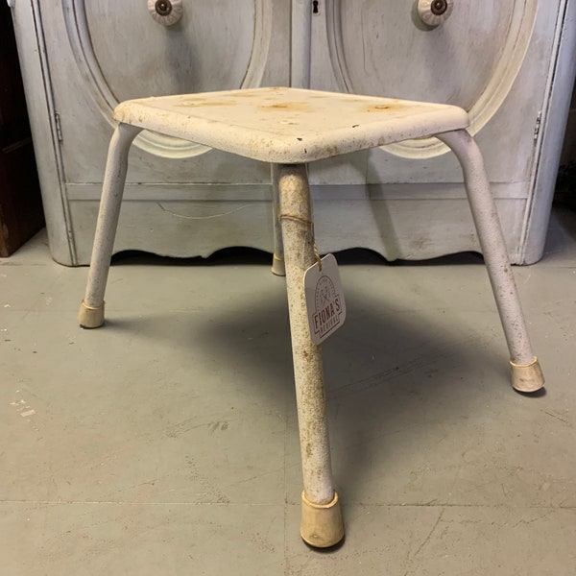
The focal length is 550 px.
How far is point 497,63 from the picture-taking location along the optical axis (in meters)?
0.94

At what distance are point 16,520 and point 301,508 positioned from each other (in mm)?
264

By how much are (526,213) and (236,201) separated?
1.76 ft

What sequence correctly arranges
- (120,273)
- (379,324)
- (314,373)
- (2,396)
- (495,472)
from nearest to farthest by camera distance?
(314,373) → (495,472) → (2,396) → (379,324) → (120,273)

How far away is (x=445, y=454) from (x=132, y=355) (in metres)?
0.43

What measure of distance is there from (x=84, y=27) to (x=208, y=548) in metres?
0.83

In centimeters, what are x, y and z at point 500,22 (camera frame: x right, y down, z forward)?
(35, -44, 91)

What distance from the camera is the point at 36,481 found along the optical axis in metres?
0.55

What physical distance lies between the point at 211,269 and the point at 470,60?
0.59m

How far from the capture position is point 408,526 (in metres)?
0.51

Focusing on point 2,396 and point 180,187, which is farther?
point 180,187

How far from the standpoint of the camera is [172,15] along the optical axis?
88 cm

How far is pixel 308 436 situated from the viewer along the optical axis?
48 cm

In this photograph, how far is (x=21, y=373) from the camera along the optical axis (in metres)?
0.73

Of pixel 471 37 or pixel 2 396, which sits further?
pixel 471 37

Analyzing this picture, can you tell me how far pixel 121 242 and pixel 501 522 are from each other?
79 cm

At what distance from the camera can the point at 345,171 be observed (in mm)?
984

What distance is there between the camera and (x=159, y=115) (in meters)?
0.57

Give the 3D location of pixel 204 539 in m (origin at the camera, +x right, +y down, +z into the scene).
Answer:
(-0.08, 0.22, 0.49)

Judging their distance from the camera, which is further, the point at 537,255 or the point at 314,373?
the point at 537,255

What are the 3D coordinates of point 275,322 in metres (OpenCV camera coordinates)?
(-0.02, 0.05, 0.86)

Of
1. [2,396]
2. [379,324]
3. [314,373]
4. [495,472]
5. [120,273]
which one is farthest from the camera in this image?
[120,273]

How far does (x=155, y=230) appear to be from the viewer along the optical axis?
3.38ft
